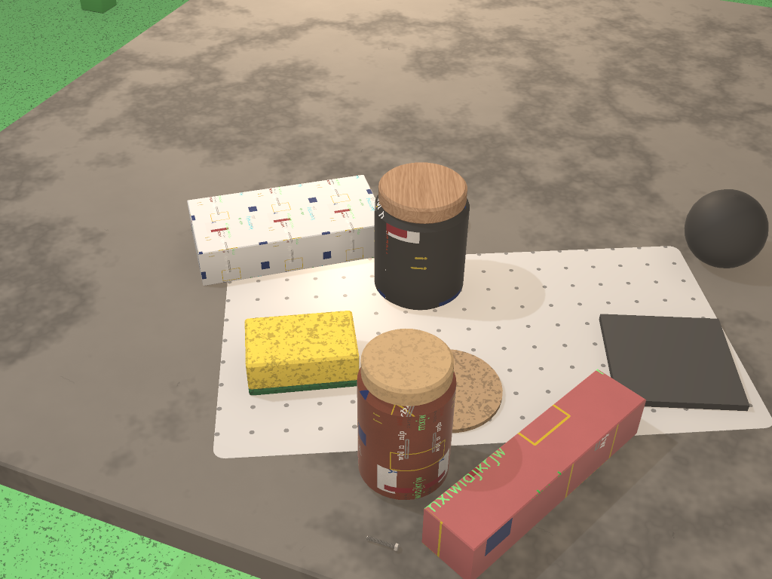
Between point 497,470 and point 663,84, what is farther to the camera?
point 663,84

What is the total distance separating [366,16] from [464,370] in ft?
2.350

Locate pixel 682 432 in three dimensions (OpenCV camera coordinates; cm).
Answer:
(22.4, 10.8, 67.8)

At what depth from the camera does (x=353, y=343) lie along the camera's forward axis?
700mm

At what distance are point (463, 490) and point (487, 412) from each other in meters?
0.109

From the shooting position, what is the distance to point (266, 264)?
2.654 ft

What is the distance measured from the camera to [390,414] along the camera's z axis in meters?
0.567

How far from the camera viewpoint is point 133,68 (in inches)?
44.76

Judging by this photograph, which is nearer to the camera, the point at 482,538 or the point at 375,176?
the point at 482,538

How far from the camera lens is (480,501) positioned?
58.0 centimetres

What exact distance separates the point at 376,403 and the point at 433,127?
0.530 meters

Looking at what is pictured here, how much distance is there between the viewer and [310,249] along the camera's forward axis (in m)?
0.813

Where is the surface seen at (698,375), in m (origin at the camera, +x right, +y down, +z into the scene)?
(0.250, 0.068, 0.716)

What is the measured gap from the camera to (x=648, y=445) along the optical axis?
668 mm

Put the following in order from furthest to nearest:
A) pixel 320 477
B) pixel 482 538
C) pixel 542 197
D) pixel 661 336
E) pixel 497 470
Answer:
pixel 542 197
pixel 661 336
pixel 320 477
pixel 497 470
pixel 482 538

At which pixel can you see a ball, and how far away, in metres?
(726, 228), 0.786 metres

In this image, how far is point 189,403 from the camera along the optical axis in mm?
695

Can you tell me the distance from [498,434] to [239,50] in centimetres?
71.8
